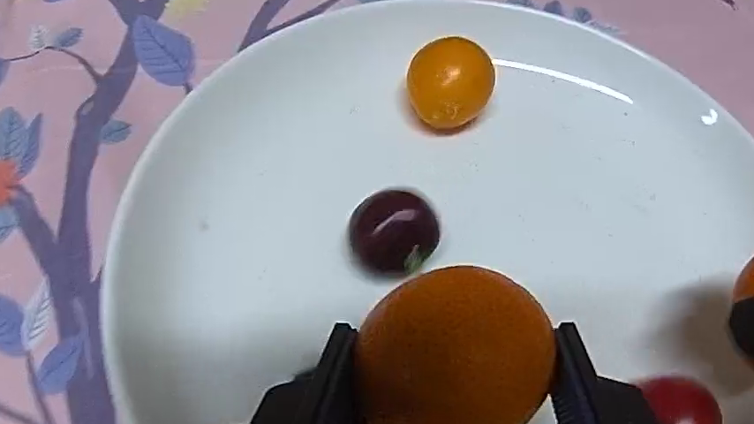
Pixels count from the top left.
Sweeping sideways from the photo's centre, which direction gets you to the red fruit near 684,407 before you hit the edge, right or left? right
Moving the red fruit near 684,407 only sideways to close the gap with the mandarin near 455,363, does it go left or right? left
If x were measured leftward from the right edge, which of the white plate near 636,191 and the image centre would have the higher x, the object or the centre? the centre
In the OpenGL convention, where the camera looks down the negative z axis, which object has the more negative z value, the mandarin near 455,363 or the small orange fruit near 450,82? the small orange fruit
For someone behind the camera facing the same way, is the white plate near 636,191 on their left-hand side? no
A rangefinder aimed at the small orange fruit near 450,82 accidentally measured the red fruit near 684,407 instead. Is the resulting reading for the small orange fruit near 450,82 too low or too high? too low
